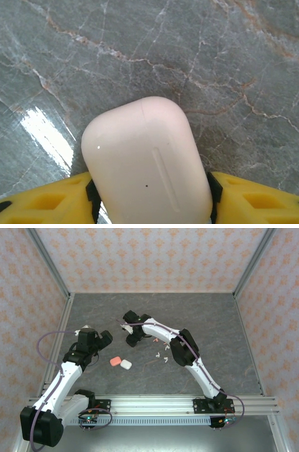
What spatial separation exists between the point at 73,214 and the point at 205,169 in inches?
2.34

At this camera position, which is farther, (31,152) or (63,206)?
(31,152)

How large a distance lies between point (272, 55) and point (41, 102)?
0.11 metres

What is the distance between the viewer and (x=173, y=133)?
0.07 metres

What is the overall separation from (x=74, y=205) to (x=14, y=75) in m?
0.06

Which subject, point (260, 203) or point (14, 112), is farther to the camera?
point (14, 112)

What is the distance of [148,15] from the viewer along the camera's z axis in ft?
0.27

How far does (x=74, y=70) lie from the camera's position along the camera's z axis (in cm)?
8.6

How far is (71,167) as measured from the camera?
94 mm

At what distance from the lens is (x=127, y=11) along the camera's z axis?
8.2 cm

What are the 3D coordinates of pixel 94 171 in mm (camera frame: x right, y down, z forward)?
(-21, 23, 74)

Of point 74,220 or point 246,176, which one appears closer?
point 74,220

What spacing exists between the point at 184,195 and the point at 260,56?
0.07 meters

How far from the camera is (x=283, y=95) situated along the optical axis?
3.38 inches

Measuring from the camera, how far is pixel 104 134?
0.07 metres

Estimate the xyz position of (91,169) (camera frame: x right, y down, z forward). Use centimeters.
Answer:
(-2.2, 2.2, 7.5)

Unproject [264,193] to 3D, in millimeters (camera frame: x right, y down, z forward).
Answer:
(41, 29, 68)

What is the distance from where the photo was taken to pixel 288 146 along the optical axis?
90 mm

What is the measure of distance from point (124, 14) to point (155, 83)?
0.106 ft

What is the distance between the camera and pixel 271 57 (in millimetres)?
83

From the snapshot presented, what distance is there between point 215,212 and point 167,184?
2.8 centimetres
